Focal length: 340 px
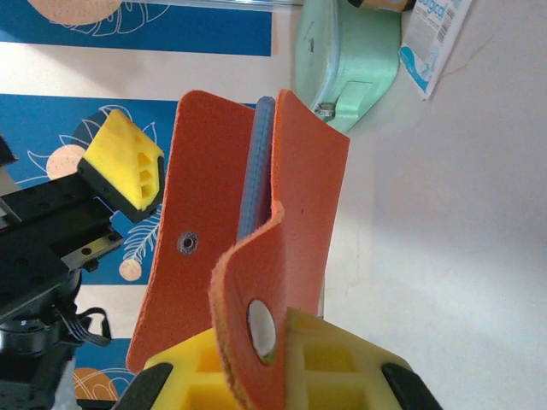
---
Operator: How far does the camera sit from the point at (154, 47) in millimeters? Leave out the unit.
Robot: 722
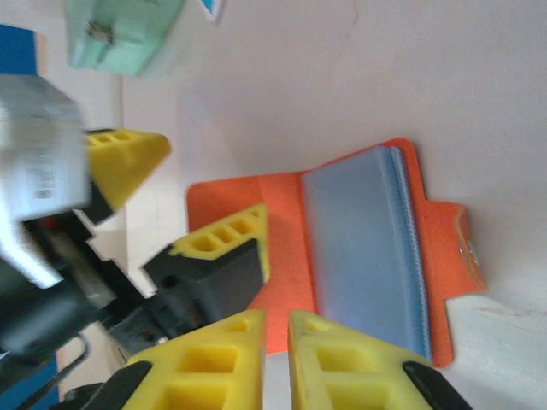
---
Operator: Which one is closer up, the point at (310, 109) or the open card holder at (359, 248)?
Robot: open card holder at (359, 248)
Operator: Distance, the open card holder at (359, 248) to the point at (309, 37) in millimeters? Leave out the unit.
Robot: 129
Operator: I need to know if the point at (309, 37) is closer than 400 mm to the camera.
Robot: yes
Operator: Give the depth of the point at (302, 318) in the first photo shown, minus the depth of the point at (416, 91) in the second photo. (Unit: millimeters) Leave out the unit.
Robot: -64
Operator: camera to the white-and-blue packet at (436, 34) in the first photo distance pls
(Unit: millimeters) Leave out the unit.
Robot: 322
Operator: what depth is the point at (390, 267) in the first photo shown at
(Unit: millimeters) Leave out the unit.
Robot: 422
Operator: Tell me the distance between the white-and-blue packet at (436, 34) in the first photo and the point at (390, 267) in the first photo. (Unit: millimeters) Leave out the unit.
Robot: 264
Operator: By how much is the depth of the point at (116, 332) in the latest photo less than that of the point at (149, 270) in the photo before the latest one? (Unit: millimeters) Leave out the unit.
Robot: 605
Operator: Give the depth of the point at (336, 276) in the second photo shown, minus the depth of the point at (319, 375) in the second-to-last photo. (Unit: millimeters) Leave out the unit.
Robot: 122
